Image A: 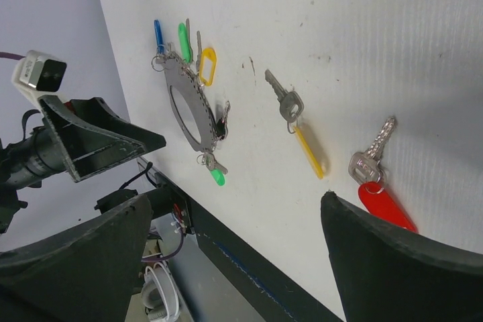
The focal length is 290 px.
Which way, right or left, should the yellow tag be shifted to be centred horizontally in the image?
Left.

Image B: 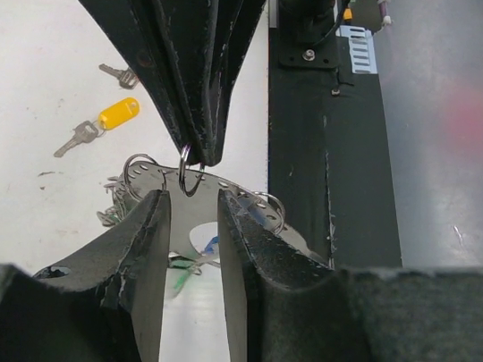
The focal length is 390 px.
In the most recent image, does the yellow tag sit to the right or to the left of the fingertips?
Left.

